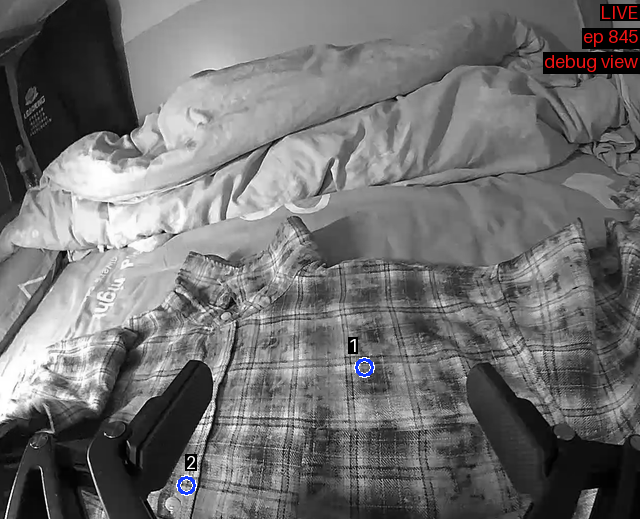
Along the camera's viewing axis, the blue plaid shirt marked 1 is 23 centimeters out.
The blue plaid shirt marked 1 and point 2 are 17 centimeters apart.
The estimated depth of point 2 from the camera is 17 centimeters.
